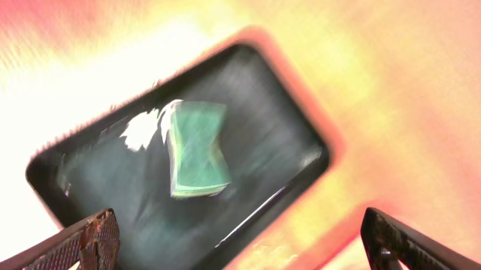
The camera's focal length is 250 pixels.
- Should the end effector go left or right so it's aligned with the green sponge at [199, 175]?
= left
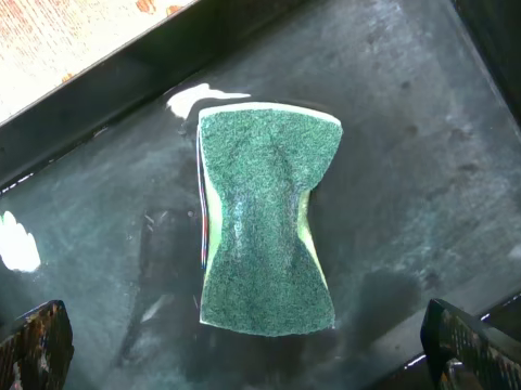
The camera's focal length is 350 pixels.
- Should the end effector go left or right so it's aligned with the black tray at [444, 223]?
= right
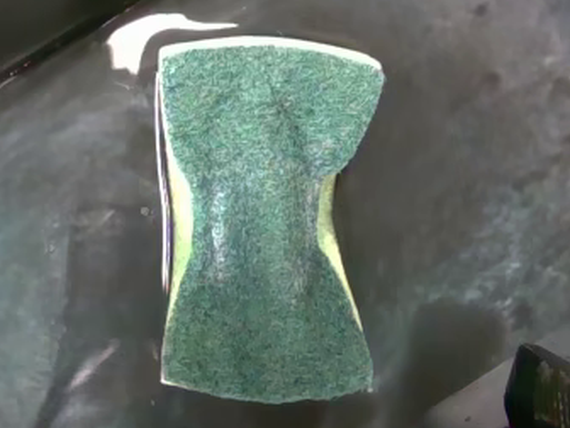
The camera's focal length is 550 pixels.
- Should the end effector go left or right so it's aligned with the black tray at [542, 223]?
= right
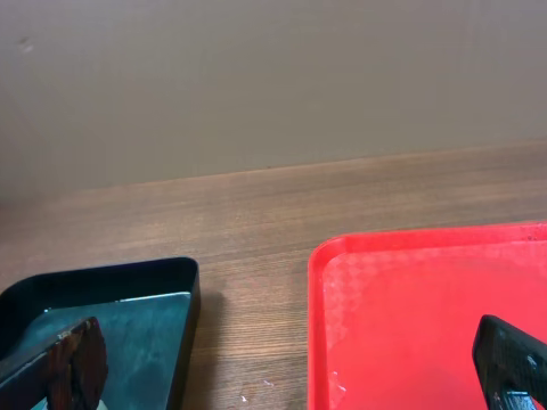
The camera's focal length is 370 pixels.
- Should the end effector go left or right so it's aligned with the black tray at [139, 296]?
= left
